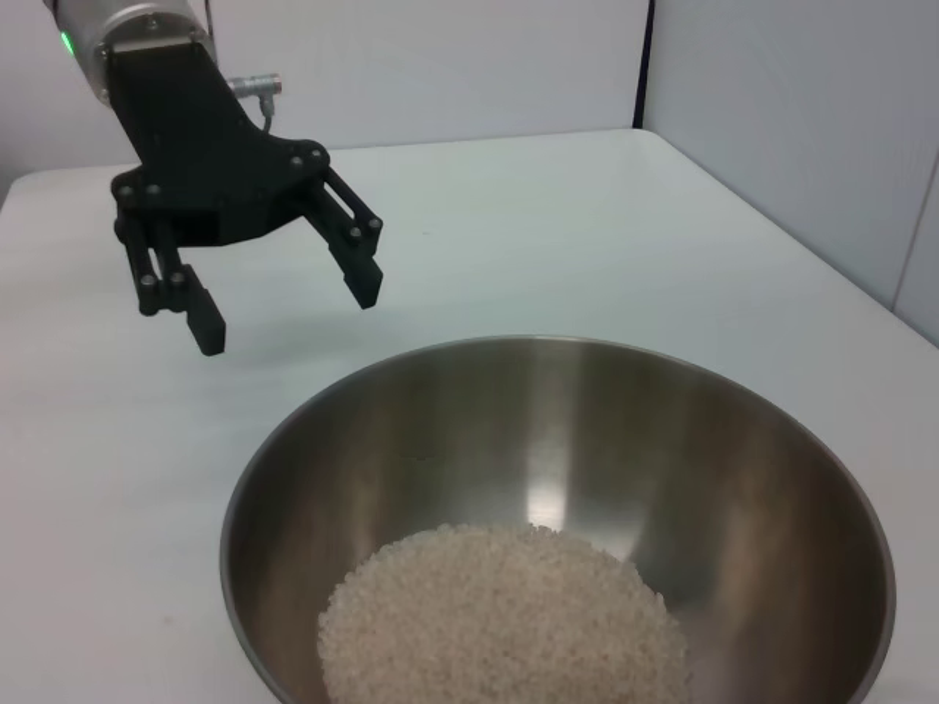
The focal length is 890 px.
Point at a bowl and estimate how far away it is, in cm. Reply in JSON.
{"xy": [587, 426], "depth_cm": 40.7}
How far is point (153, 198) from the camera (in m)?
0.366
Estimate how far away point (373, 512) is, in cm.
38.6
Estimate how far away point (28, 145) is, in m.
0.772
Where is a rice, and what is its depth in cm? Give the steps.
Location: (499, 618)
Endpoints: (322, 613), (668, 613)
Size in pixels = 668 - 322 = 346 px
Physical size ≈ 14.3 cm
Depth = focal length · physical size / size in pixels = 890 · 14.3 / 346 = 36.8 cm
